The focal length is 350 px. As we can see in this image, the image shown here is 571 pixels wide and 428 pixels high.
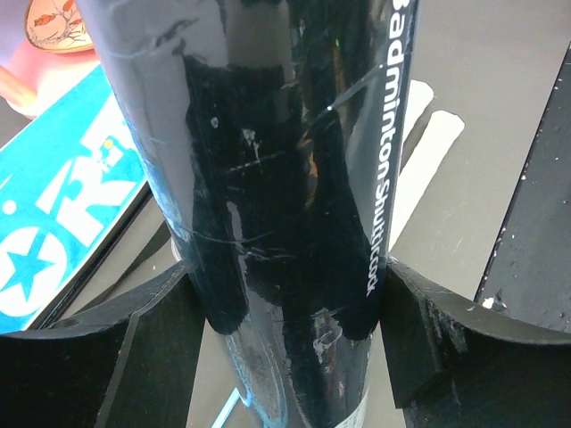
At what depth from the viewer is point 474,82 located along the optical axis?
0.353 metres

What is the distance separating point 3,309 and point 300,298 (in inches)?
16.54

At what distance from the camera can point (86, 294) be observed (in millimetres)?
365

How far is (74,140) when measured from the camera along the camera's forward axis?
0.416m

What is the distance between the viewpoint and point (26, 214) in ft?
1.317

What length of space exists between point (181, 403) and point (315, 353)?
4.6cm

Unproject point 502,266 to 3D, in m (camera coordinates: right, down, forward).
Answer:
(0.178, 0.043, 0.289)

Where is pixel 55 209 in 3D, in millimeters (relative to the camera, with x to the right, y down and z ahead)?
(-271, -6, 398)

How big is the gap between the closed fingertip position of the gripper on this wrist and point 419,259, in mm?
195

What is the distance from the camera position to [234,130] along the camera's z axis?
64 mm

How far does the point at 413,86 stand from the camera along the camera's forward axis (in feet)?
1.102

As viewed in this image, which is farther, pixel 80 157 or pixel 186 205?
pixel 80 157

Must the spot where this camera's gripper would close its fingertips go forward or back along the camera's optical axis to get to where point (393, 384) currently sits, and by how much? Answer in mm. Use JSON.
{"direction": "back", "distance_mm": 28}

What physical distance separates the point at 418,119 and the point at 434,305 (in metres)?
0.301

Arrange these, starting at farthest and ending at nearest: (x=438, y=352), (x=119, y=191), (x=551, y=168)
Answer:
(x=119, y=191) → (x=551, y=168) → (x=438, y=352)

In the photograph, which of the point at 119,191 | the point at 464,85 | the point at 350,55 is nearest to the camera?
the point at 350,55

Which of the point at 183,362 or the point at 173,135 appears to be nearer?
the point at 173,135

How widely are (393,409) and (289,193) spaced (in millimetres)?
268

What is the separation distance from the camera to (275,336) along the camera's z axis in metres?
0.104

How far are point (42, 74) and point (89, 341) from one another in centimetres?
53.2

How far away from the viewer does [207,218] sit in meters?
0.080

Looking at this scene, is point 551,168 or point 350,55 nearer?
point 350,55

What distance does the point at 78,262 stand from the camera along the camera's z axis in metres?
0.368

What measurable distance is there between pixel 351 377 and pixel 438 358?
0.056m

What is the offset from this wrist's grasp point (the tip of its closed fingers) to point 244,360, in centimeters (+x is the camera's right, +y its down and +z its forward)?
(-1.7, 3.2, -2.9)

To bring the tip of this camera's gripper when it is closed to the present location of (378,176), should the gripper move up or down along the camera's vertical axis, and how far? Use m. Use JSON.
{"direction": "up", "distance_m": 0.028}

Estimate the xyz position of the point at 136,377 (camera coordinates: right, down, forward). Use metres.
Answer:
(-0.035, 0.037, 0.079)
